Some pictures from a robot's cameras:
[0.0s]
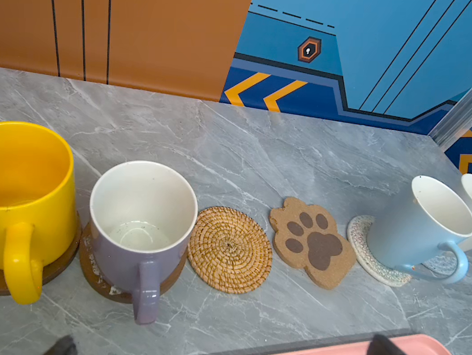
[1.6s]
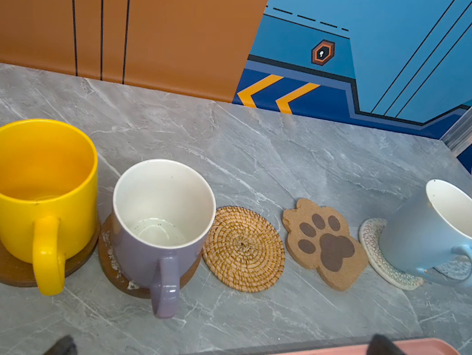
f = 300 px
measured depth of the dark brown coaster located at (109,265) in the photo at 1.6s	11.4 inches
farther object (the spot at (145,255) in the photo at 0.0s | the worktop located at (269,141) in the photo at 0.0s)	the worktop located at (269,141) in the photo at 0.0s
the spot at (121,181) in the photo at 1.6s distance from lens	9.7 inches
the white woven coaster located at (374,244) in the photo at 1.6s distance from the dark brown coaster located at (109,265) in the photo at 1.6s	14.1 inches
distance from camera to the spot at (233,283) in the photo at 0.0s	13.0 inches
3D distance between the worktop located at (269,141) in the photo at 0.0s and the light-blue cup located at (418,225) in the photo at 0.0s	10.0 inches
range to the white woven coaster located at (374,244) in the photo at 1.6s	17.4 inches
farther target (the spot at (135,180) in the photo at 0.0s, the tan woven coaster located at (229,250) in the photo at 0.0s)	the tan woven coaster located at (229,250) in the photo at 0.0s
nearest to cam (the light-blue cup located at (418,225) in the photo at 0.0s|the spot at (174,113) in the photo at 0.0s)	the light-blue cup located at (418,225) in the photo at 0.0s
